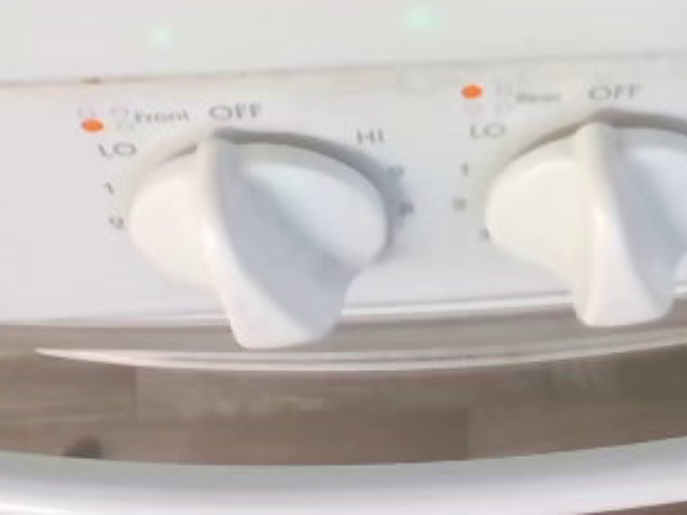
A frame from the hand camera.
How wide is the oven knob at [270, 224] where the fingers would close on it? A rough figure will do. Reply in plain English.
Width-wise, the oven knob at [270, 224] comes in at 3 cm.

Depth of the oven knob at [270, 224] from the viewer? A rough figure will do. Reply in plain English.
Seen from the camera, the oven knob at [270, 224] lies at a depth of 26 cm.

